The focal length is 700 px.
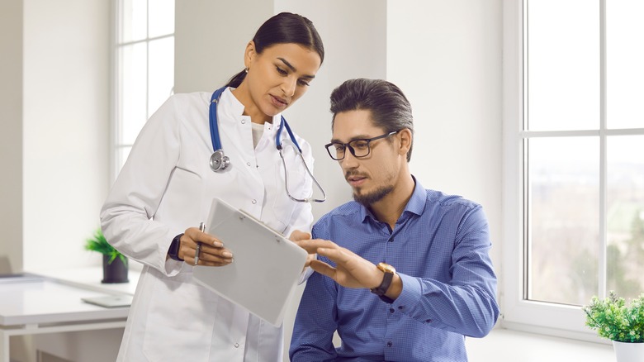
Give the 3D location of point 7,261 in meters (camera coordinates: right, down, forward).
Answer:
(-1.81, 0.46, 4.04)

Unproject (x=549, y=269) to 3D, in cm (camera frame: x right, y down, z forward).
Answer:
(75, 29, 231)

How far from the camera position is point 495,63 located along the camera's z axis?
242 cm

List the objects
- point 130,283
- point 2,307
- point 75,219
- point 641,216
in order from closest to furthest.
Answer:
point 641,216
point 2,307
point 130,283
point 75,219

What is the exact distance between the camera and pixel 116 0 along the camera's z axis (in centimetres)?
405

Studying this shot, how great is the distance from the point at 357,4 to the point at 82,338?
7.49ft

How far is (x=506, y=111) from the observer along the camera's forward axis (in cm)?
240

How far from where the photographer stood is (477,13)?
7.80ft

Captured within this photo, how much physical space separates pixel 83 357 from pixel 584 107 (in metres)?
2.64

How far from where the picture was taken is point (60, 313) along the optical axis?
2.57m

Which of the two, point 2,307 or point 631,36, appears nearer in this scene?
point 631,36

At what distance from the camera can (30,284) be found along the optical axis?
3.43 metres

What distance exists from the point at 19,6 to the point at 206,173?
291 centimetres

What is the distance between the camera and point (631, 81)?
211cm

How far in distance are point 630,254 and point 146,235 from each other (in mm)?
1435

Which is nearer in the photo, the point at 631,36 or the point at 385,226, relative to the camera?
the point at 385,226

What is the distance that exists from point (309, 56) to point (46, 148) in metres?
2.78

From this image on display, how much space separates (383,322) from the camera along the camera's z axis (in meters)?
1.58

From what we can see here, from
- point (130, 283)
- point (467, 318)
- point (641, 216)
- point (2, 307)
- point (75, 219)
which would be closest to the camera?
point (467, 318)

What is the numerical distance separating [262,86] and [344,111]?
20 cm

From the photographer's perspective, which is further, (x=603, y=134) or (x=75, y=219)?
(x=75, y=219)

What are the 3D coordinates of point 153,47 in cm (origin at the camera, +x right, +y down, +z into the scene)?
(-92, -73, 383)

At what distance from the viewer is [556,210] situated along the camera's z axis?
2.29m
